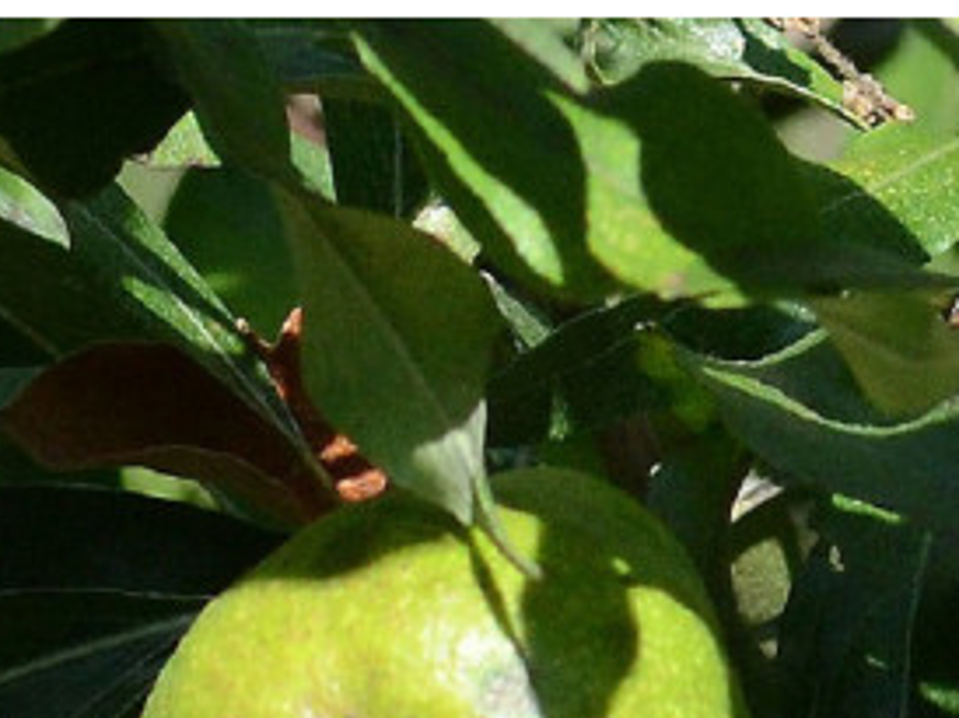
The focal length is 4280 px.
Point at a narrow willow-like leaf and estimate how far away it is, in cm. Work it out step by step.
Position in the image: (603, 169)
Edges: (358, 43), (883, 267)
Size in pixels = √((883 - 358)² + (267 - 43)²) = 571 px
Actual size ≈ 3.9 cm
Depth = focal length · actual size / size in pixels = 4280 · 3.9 / 571 = 29.2 cm
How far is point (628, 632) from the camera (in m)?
0.303
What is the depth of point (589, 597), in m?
0.304
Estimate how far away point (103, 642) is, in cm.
34.8
